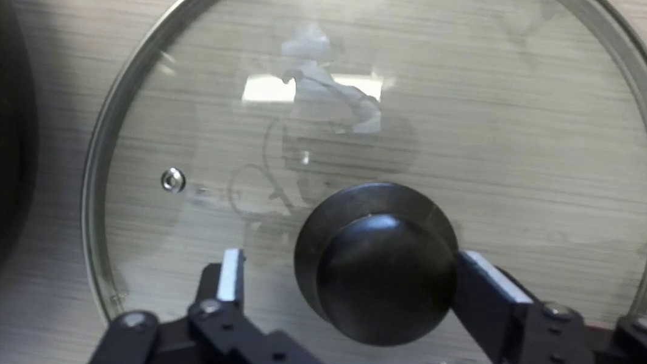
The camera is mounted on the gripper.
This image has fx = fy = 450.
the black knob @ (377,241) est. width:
6cm
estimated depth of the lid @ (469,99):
18cm
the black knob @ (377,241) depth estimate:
15cm
